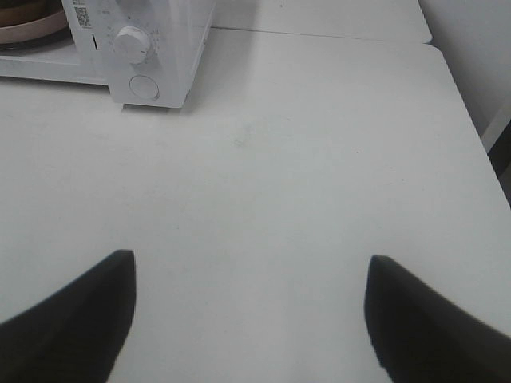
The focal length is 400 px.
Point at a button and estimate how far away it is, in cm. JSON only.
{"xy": [143, 87], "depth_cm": 50.1}
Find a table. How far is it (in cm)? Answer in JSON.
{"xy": [319, 159], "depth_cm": 48.4}
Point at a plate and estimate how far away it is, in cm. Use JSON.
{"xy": [24, 29], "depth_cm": 51.4}
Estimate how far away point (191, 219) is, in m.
0.420
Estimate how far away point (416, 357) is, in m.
0.093
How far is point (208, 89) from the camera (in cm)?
57.1
